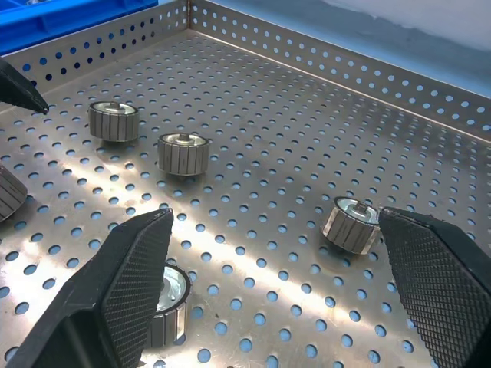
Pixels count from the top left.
Q: What width must the gripper clear to close on the roller at x=351, y=224?
(1) 52mm (2) 33mm
A: (2) 33mm
Q: Camera distance of the roller at x=351, y=224?
(1) 83mm (2) 193mm (3) 127mm (4) 295mm
A: (2) 193mm
